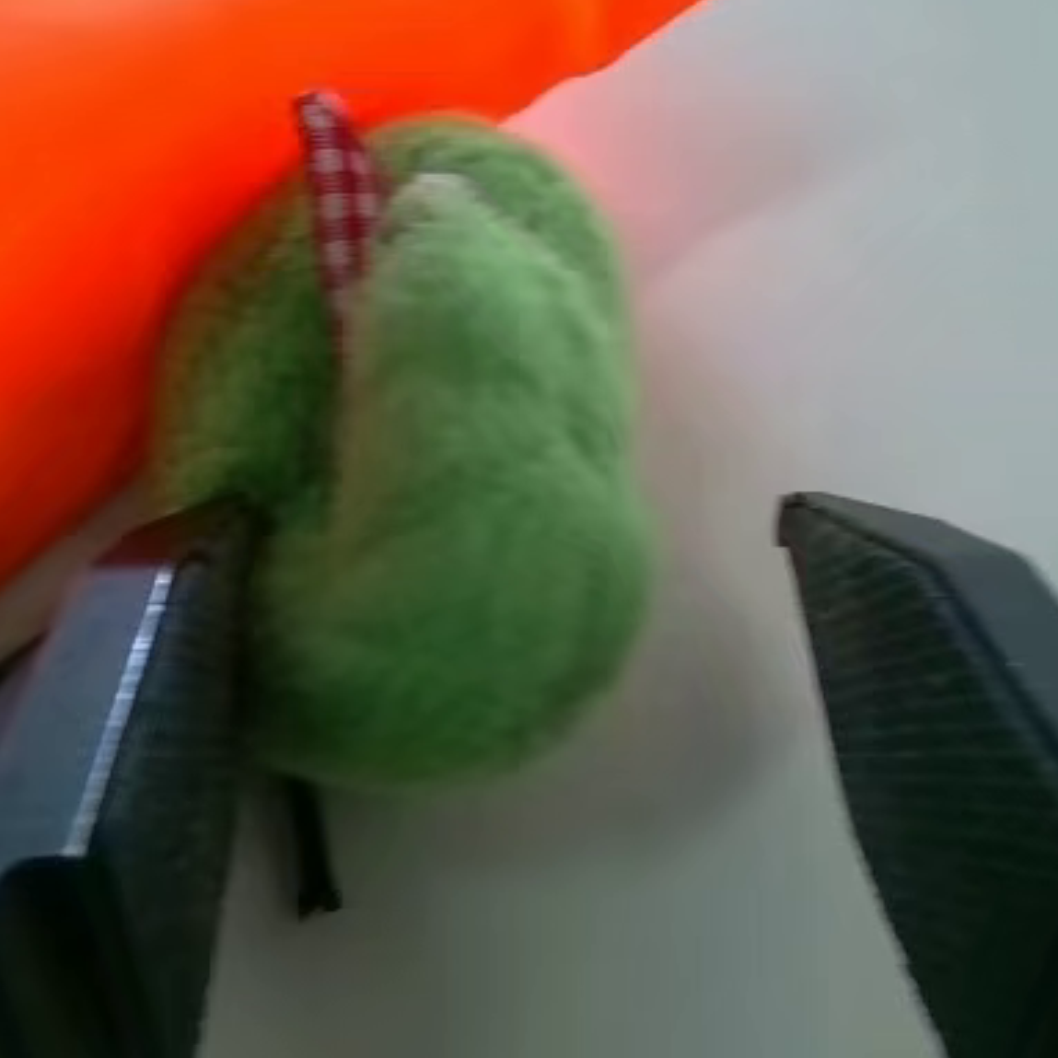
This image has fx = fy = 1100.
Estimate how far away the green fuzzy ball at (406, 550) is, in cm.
8.5
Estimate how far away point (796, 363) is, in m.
0.129
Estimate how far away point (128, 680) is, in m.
0.067
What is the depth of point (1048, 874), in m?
0.063
